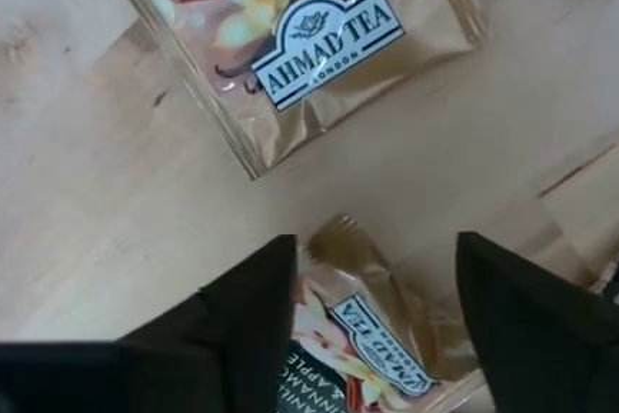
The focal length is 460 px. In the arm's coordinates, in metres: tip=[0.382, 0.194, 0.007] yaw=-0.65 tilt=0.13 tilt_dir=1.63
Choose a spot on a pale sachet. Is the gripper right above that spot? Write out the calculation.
Pale sachet: pixel (356, 329)
Spot straight below the gripper: (380, 244)
Gap right in the image ≈ -0.005 m
Gap up in the image ≈ -0.019 m
Image right, in the arm's axes = (cos(yaw), sin(yaw)) = (cos(-0.65), sin(-0.65)) = (0.796, -0.605)
Image up, in the arm's axes = (-sin(yaw), cos(yaw)) = (0.605, 0.796)
Move = gap right × image right + gap up × image up = -0.005 × (0.796, -0.605) + (-0.019) × (0.605, 0.796) = (-0.015, -0.012) m
New position = tip + move = (0.382, 0.194) + (-0.015, -0.012) = (0.367, 0.182) m
Distance to move = √((-0.015)² + (-0.012)²) = 0.019 m
Lined up (within 0.02 m)? 0.019 < 0.02, so yes
